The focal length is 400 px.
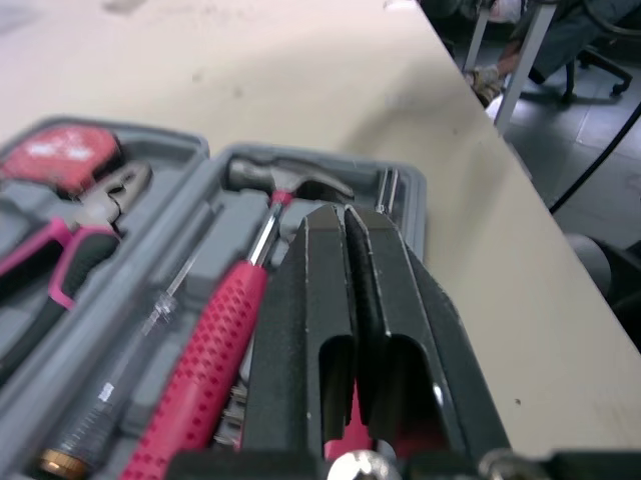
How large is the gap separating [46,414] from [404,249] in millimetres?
127

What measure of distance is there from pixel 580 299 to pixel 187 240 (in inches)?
6.95

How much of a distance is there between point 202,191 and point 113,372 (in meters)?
0.101

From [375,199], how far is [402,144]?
6.9cm

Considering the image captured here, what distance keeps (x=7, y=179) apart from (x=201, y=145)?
103mm

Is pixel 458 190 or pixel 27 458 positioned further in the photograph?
pixel 458 190

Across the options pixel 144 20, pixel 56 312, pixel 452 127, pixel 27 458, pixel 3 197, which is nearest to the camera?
pixel 27 458

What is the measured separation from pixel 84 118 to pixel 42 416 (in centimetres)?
19.1

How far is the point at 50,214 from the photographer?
7.44 inches

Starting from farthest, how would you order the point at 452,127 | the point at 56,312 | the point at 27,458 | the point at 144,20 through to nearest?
the point at 144,20 > the point at 452,127 > the point at 56,312 > the point at 27,458

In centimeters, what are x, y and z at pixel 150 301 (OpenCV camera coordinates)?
(-6.9, 2.5, 15.9)

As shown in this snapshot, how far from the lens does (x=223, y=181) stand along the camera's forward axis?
0.734 ft

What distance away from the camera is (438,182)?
230 mm

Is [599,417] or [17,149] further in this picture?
[17,149]

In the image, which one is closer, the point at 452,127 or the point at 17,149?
the point at 17,149

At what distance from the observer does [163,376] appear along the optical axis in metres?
0.140

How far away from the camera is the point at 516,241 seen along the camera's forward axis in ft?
0.633

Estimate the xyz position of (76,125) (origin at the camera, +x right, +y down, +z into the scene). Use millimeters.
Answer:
(-151, -71, 241)

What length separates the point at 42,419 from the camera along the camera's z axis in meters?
0.123

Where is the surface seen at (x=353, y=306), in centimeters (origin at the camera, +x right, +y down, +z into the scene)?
(0.5, 1.1, 6.5)

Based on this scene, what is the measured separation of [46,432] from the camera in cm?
12.1

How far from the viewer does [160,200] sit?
196 millimetres

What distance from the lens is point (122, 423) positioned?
13.0cm
